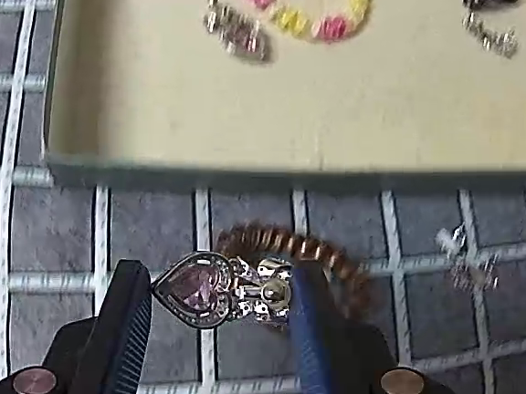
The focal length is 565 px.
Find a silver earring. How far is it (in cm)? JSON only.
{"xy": [468, 262], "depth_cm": 22.4}
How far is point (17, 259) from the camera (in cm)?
20.3
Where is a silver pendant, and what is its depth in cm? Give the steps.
Position in the image: (237, 34)
Opposite edges: (205, 10), (270, 60)
Size in pixels = sqrt((270 - 205)^2 + (60 - 10)^2) = 82 px
Physical size: about 3.7 cm
Depth = focal length * physical size / size in pixels = 565 * 3.7 / 82 = 25.5 cm
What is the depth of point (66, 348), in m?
0.090
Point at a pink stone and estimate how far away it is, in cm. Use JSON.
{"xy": [221, 300], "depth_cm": 12.7}
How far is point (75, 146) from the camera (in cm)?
21.9
